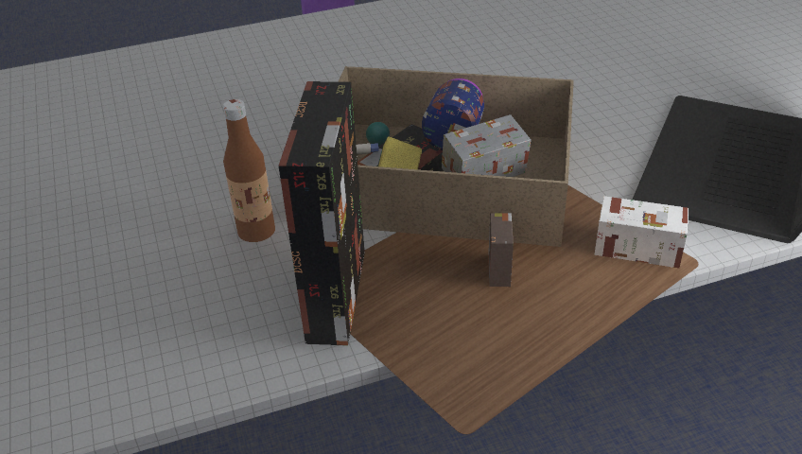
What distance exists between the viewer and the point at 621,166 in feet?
4.82

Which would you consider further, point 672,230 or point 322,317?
point 672,230

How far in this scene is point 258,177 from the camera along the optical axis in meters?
1.28

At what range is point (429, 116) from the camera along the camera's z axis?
1.37 metres

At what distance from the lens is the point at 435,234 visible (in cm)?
134.0

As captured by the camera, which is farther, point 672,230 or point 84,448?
point 672,230

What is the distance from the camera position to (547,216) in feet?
4.20

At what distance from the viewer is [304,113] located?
106.9 centimetres

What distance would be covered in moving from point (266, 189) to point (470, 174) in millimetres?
311

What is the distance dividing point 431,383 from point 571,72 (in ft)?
2.81

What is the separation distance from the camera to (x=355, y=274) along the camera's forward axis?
47.86 inches

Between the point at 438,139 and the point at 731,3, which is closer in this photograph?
the point at 438,139

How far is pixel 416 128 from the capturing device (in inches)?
59.28

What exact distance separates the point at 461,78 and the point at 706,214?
0.47 metres

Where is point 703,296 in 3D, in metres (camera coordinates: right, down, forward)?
(0.766, 0.176, 2.178)

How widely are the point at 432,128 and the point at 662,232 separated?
15.38 inches

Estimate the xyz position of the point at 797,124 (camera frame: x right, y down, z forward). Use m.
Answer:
(0.706, -0.183, 1.530)
